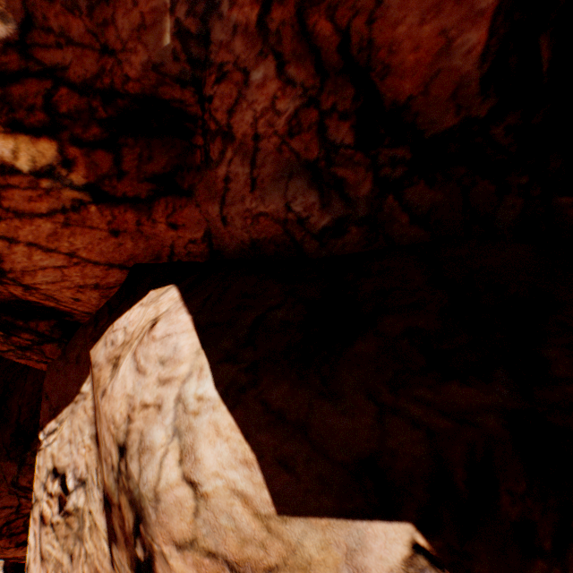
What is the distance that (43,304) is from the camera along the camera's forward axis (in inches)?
262

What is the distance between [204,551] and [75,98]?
6652mm

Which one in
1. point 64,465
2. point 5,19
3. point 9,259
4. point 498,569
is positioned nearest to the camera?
point 498,569

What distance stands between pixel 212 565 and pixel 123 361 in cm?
334

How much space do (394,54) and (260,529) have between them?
5.91 meters

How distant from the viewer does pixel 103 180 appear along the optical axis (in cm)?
512

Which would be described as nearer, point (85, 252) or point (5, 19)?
point (5, 19)

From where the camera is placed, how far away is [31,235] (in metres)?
5.18

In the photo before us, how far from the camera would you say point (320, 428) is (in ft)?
9.96

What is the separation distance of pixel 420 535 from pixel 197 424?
2.68 metres

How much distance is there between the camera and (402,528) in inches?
106

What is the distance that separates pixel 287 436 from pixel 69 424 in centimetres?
626

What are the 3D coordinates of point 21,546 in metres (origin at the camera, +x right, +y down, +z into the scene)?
(-10.90, 10.72, 11.80)

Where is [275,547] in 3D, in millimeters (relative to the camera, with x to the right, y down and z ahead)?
(-121, 2815, 3090)

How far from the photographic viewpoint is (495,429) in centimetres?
266

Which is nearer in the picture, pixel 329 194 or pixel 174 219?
pixel 329 194

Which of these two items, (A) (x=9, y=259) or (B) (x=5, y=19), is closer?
(B) (x=5, y=19)

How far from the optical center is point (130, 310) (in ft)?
20.1

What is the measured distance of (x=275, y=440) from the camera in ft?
10.5

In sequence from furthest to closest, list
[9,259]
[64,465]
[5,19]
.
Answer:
1. [64,465]
2. [9,259]
3. [5,19]

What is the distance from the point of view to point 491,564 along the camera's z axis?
2.47 meters

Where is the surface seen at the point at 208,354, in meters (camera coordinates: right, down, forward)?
(-1.12, 0.97, 4.11)

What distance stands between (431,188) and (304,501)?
4582 millimetres
